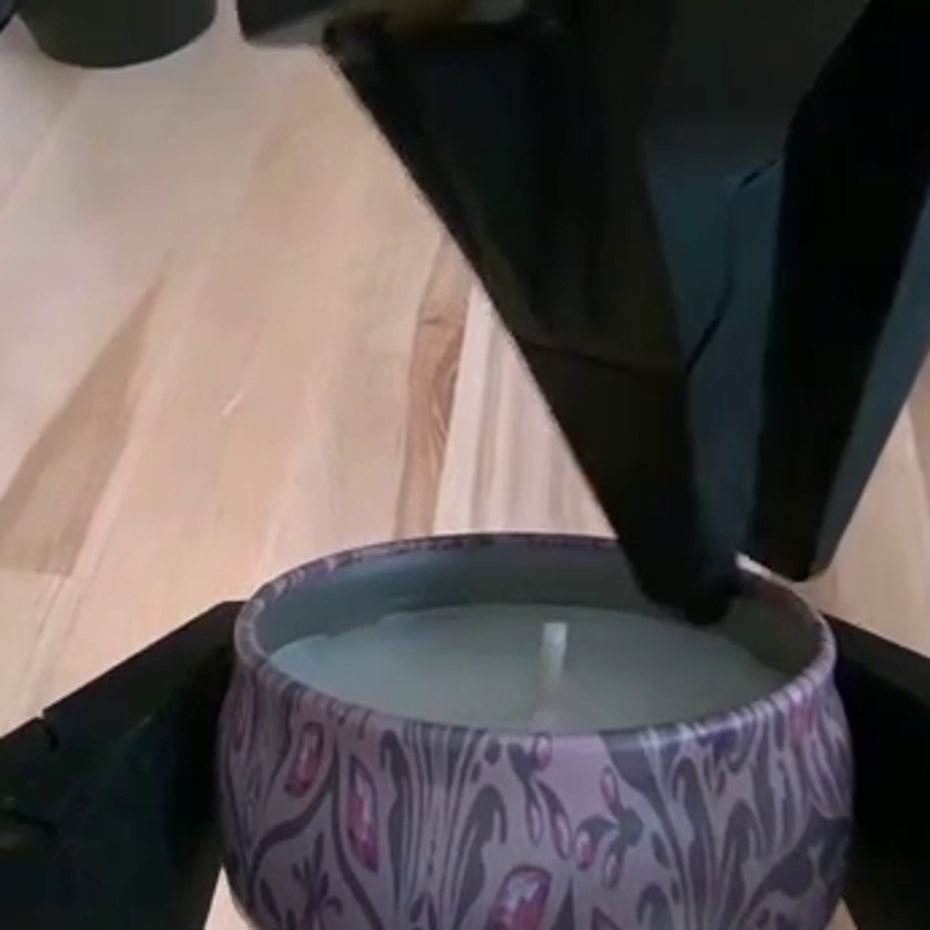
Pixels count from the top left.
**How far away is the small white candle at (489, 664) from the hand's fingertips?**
The distance from the fingertips to the small white candle at (489, 664) is 0.011 m.

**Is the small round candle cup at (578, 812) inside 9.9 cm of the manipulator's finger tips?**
yep

